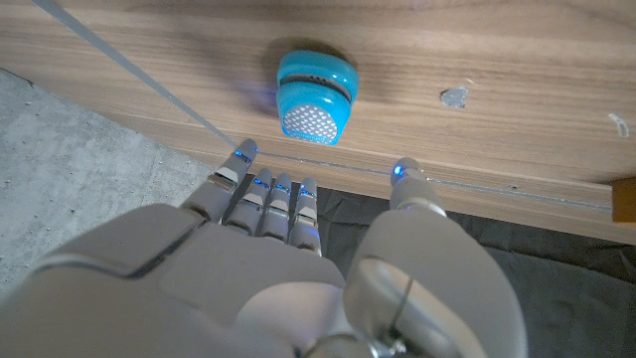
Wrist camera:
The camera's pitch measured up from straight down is 79 deg.
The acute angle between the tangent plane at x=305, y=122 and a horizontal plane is 1 deg.
